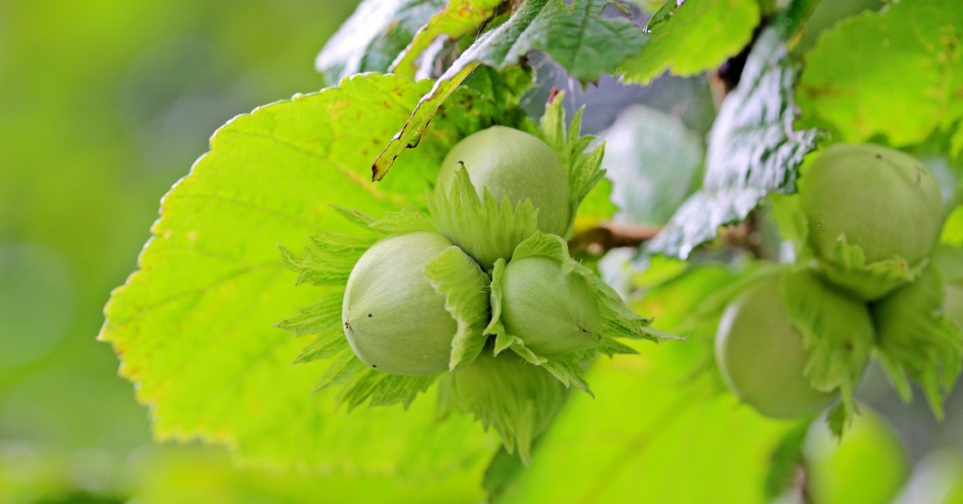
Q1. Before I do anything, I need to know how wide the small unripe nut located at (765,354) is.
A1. 1.7 cm

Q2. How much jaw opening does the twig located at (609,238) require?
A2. 0.4 cm

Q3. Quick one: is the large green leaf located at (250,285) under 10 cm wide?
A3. yes

